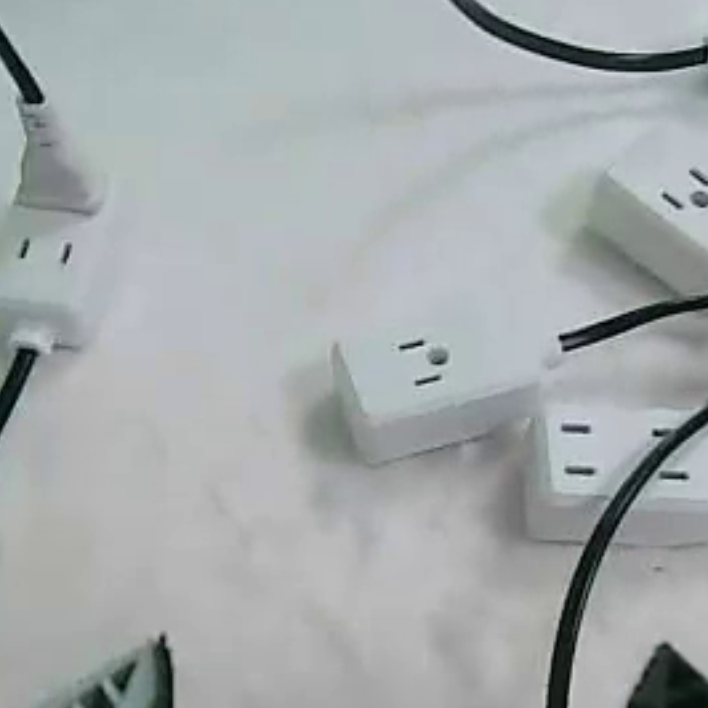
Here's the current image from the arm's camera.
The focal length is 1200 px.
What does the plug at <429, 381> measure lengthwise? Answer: close to 5.6 cm
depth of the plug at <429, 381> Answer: 30.6 cm from the camera.
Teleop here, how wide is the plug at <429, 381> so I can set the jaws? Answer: Roughly 3.3 cm.
